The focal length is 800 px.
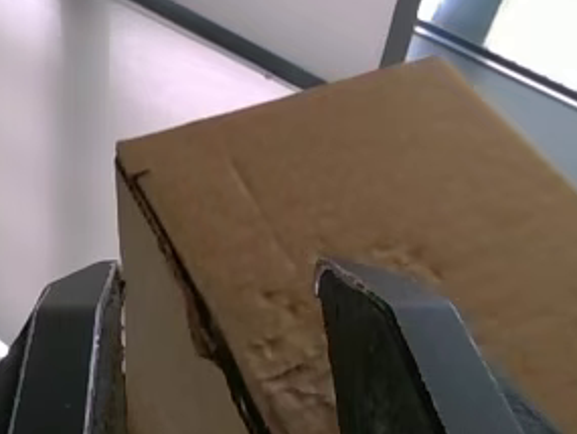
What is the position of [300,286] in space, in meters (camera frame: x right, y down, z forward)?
(0.002, 0.011, 0.122)

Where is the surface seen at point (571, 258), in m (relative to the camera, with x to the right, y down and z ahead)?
(0.045, 0.007, 0.133)

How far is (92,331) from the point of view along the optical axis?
3.12 inches

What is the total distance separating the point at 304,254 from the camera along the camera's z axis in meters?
0.125

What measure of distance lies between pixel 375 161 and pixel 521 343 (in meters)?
0.038

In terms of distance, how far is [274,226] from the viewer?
0.127 m

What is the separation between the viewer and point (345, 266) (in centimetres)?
9.6

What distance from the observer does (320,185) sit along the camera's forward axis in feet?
0.433

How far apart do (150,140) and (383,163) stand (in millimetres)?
39

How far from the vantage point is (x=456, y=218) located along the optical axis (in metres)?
0.133

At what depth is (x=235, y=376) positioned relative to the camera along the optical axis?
116 mm

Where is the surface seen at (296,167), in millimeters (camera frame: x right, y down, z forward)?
(1, -8, 133)

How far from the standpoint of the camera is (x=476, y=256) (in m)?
0.129

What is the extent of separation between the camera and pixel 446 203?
0.443 feet
